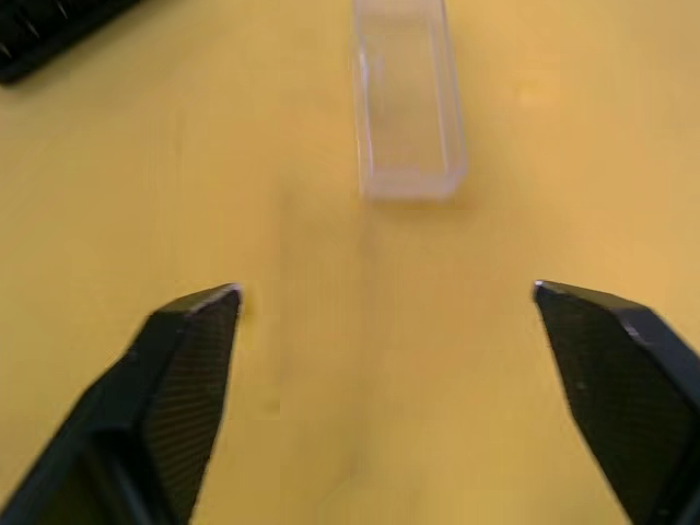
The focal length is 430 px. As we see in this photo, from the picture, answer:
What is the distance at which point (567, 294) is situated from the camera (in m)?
0.087

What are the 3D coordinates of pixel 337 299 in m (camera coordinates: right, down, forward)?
(-0.004, 0.014, 0.147)

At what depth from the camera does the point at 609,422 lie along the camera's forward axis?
0.240 feet

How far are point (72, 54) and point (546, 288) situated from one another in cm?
19.1

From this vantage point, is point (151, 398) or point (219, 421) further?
point (219, 421)

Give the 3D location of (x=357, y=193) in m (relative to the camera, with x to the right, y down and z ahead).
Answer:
(0.003, -0.024, 0.161)

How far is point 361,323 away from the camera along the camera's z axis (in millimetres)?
144

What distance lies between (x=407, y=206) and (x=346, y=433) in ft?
0.270

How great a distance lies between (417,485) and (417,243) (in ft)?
0.258

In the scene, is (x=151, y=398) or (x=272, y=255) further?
(x=272, y=255)

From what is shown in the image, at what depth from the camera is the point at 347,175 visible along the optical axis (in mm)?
162

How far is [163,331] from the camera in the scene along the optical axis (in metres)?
0.069

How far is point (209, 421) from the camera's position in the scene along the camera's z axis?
78 millimetres

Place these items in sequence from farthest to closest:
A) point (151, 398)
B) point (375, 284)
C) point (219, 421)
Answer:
point (375, 284) → point (219, 421) → point (151, 398)

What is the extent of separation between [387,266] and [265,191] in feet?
0.173

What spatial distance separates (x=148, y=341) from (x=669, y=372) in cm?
7.8

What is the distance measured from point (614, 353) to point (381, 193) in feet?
0.338

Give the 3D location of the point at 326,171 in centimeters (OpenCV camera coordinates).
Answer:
(-0.9, -3.3, 16.3)

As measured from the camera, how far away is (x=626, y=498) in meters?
0.070

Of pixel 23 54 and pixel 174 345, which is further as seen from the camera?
pixel 23 54

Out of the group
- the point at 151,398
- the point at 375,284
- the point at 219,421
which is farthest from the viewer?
the point at 375,284

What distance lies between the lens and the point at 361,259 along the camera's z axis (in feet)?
0.502

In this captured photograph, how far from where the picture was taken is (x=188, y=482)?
6.7cm
